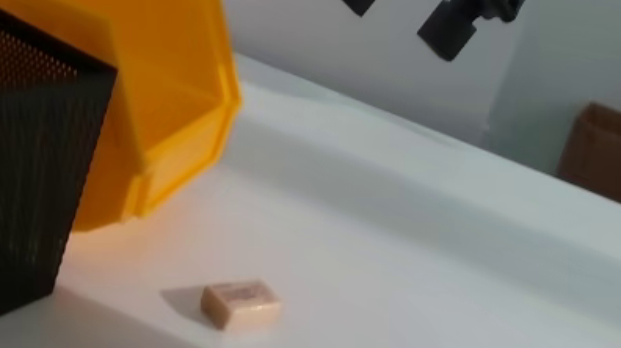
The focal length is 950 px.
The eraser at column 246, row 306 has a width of 2 cm.
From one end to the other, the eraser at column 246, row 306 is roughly 4 cm.
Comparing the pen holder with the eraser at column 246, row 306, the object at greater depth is the eraser.
